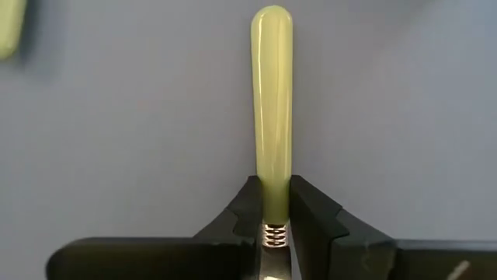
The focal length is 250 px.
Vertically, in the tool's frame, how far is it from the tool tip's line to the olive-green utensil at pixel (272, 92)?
Up 4.0 cm

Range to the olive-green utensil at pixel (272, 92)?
9.9 cm

